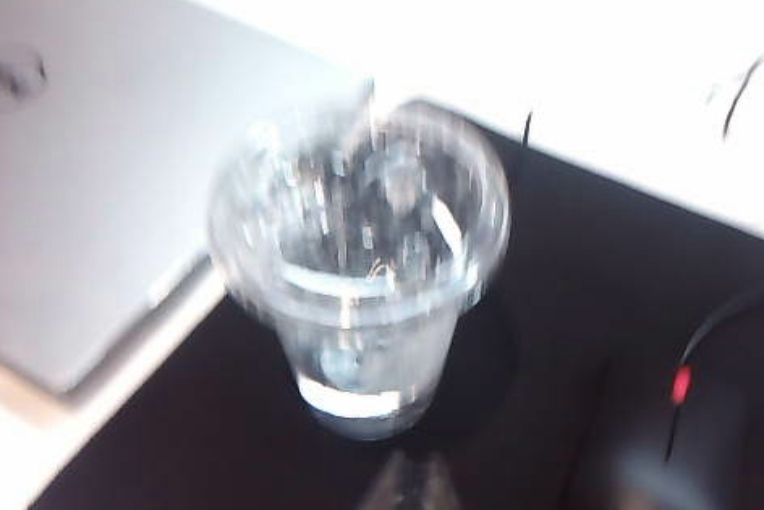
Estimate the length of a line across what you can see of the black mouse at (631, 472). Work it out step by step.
True size: about 6.0 cm
Edge pixels: (575, 466), (735, 483)
Size in pixels = sqrt((735 - 575)^2 + (483 - 466)^2) = 161 px
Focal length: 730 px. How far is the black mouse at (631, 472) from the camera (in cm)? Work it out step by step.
Distance = focal length * true size / size in pixels = 730 * 6.0 / 161 = 27.2 cm
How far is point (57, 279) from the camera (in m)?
0.319
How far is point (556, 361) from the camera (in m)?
0.330
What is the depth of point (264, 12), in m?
0.490
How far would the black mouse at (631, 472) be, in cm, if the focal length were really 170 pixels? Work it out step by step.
Distance = focal length * true size / size in pixels = 170 * 6.0 / 161 = 6.3 cm
